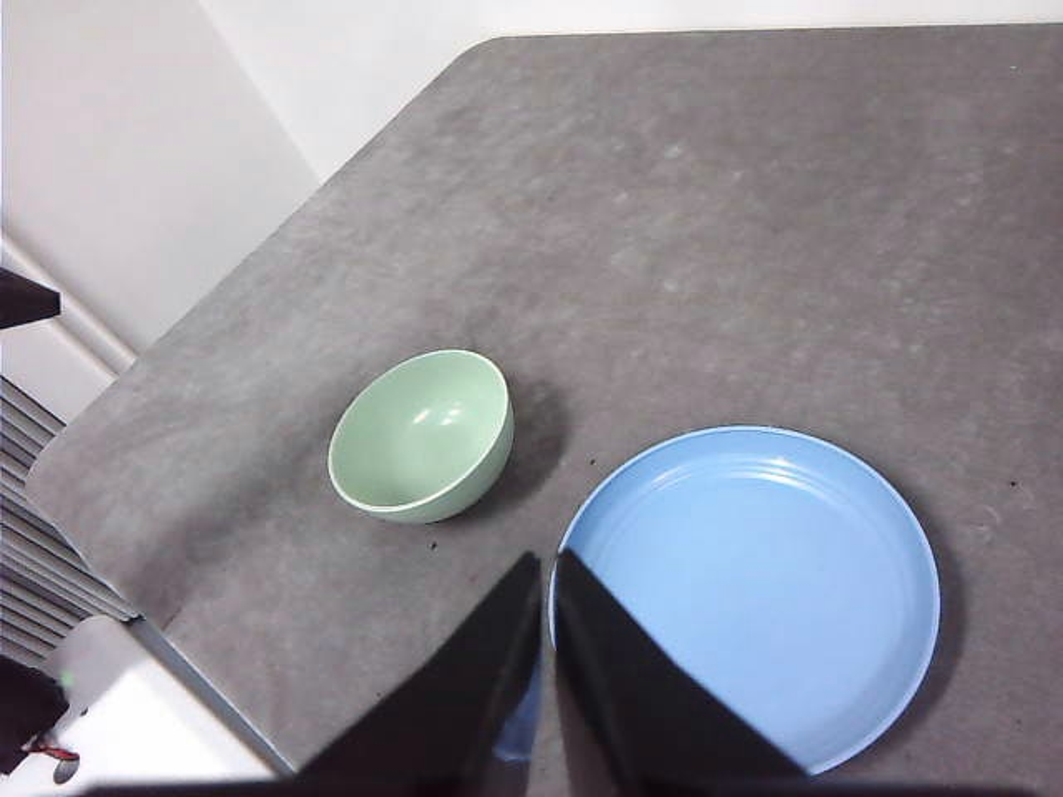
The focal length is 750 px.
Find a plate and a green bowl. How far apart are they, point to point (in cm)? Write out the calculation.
Plate: at (773, 563), depth ≈ 41.6 cm
Green bowl: at (422, 440), depth ≈ 57.2 cm
Gap across the image ≈ 22.8 cm
Depth gap = 57.2 - 41.6 = 15.6 cm
Total distance = √(gap across the image² + depth gap²) = √(22.8² + 15.6²) = 27.6 cm
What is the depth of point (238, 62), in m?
1.25
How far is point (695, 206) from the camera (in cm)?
63.4
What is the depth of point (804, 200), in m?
0.59
